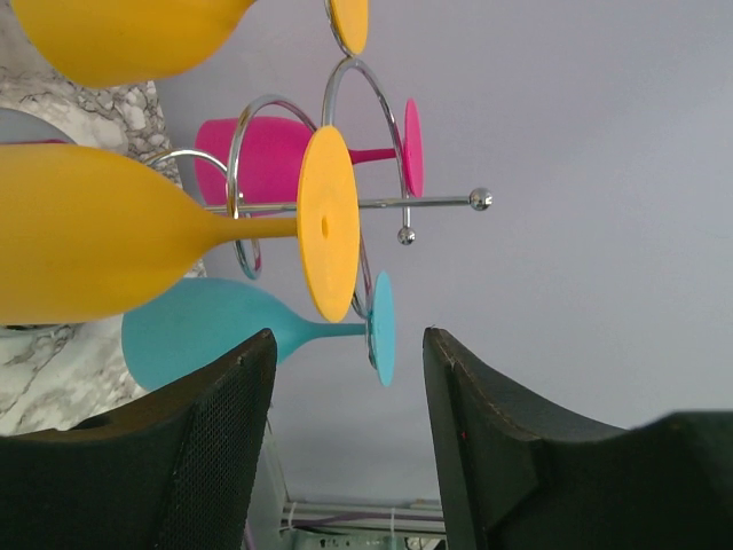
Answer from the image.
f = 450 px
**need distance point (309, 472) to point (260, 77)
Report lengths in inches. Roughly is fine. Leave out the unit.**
23

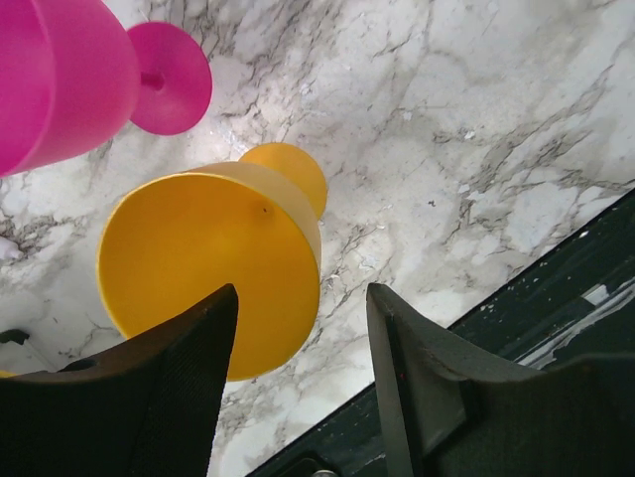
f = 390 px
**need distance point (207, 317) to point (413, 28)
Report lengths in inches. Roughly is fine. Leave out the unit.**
9

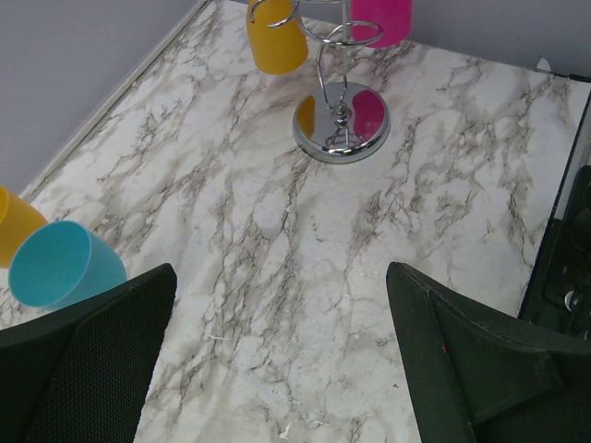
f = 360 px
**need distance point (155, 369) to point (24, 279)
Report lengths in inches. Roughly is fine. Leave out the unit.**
7

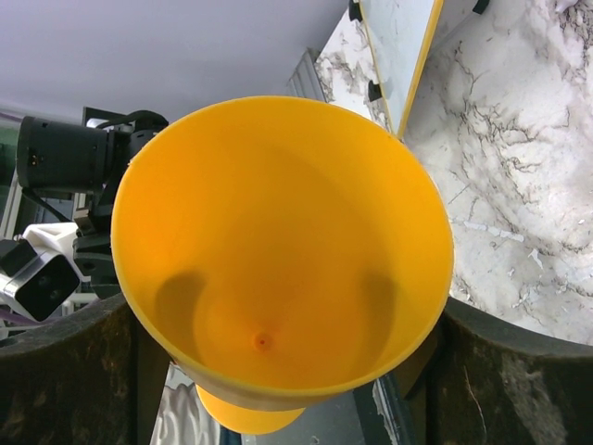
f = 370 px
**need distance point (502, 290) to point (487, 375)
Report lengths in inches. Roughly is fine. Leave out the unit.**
12

